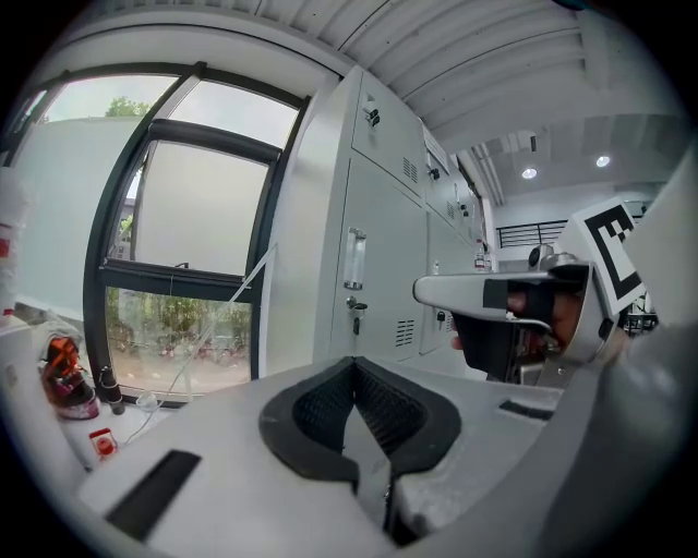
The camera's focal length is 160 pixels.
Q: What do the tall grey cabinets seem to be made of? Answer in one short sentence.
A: They seem to be made of painted metal.
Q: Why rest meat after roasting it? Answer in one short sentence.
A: Resting helps the meat keep its juices when it is cut.
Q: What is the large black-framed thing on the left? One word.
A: Window
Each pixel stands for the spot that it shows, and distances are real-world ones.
Q: Distance of the spot at (x=243, y=153) relative to the spot at (x=418, y=134)?
A: Somewhere around 95.8 cm.
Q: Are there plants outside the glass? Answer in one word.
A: Yes
Q: Which one's further back, the spot at (x=418, y=134) or the spot at (x=244, y=328)?
A: The spot at (x=244, y=328) is further.
Q: Camera-to-handle at (x=354, y=258) range?
A: Its depth is about 28.5 cm.
